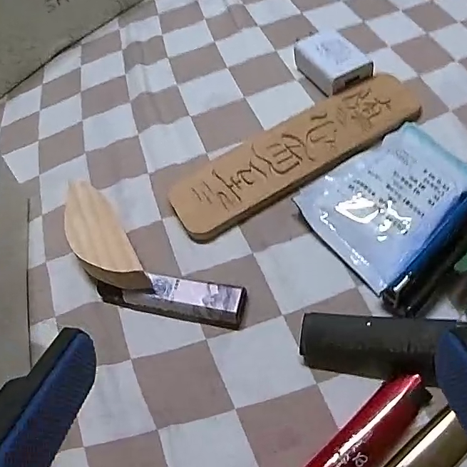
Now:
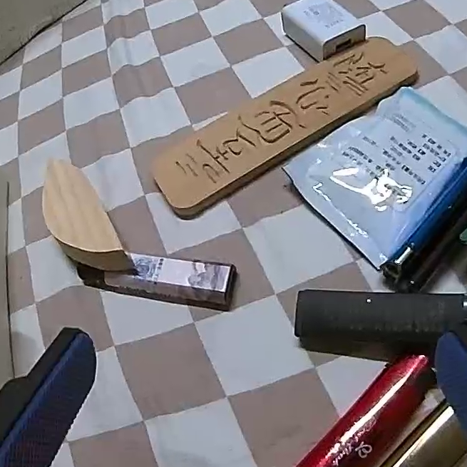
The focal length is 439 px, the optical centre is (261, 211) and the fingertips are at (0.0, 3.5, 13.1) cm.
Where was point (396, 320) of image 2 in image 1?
[393, 342]
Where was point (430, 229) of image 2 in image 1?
[427, 259]
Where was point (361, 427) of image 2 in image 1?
[358, 439]
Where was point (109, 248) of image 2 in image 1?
[128, 268]
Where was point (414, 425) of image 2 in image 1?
[408, 438]
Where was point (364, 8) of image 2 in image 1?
[372, 44]
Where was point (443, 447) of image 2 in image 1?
[433, 458]
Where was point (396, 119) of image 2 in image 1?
[399, 154]
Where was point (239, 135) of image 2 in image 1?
[252, 166]
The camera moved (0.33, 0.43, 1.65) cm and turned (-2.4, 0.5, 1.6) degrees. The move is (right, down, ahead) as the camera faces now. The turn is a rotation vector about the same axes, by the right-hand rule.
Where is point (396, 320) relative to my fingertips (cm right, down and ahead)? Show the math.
In image 1: (393, 342)
Lens distortion: too large to triangulate
Estimated depth ≈ 16.4 cm
Right of the camera ≈ 5.3 cm
Down from the camera ≈ 4.3 cm
Offset = (right, down, depth) - fingertips = (5.3, 4.3, 16.4) - (0.0, 3.5, 13.1) = (5.3, 0.8, 3.3) cm
Between the fingers? no
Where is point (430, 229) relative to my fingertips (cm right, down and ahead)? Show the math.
In image 1: (427, 259)
Lens distortion: too large to triangulate
Estimated depth ≈ 18.1 cm
Right of the camera ≈ 7.3 cm
Down from the camera ≈ 0.8 cm
Offset = (right, down, depth) - fingertips = (7.3, 0.8, 18.1) - (0.0, 3.5, 13.1) = (7.3, -2.7, 5.0) cm
Between the fingers? no
